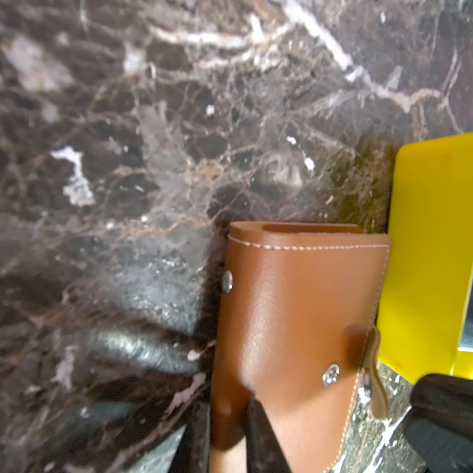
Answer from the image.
the tan leather card holder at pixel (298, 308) distance along gripper axis ... 1.5 centimeters
side offset from the fingertips to the tan leather card holder ... 2.5 centimeters right
the yellow tray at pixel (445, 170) alignment move from the gripper axis ... 9.5 centimeters right, 6.1 centimeters up
the yellow tray offset from the fingertips along pointing direction ... 6.2 centimeters
wrist frame vert delta from the gripper axis to the tan leather card holder ... 2.9 centimeters up
